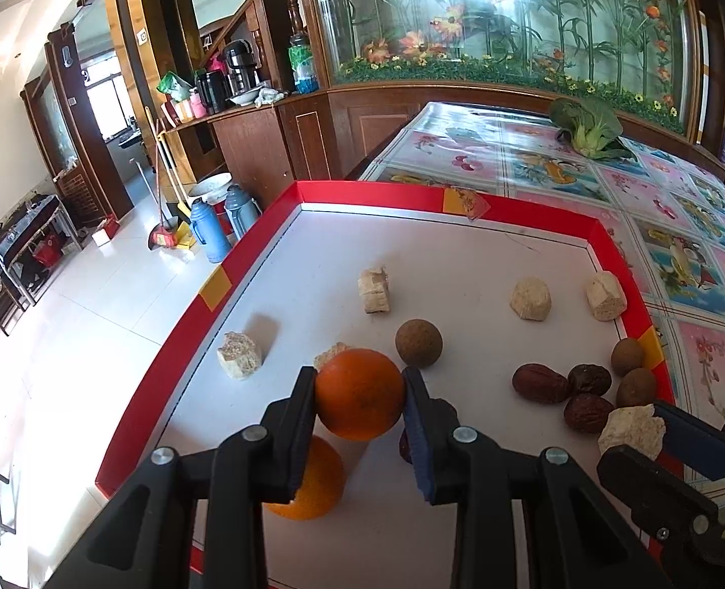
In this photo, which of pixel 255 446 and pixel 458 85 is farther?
pixel 458 85

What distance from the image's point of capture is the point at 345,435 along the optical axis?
100 mm

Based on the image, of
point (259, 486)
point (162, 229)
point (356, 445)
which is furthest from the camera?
point (162, 229)

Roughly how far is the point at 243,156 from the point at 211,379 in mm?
1518

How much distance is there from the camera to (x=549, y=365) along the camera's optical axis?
0.457 ft

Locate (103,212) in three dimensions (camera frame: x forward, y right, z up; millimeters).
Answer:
(2394, -2786, 895)

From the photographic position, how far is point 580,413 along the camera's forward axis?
10.4cm

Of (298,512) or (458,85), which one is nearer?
(298,512)

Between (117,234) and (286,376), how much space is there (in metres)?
3.086

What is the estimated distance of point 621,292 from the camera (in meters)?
0.142

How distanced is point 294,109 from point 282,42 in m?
0.383

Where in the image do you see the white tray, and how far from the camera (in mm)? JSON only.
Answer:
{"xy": [462, 248], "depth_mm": 211}

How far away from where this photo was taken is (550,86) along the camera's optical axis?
0.885 m

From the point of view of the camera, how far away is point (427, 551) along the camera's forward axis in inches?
3.43

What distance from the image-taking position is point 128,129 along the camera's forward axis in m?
2.999

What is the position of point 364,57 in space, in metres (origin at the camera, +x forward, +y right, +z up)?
(1.071, 0.014, 1.039)

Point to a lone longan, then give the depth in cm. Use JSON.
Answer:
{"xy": [418, 343], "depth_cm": 13.6}

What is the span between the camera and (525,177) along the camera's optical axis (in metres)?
0.305

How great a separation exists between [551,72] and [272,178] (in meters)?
1.399

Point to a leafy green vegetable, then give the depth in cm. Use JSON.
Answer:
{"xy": [586, 127], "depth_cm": 32.2}
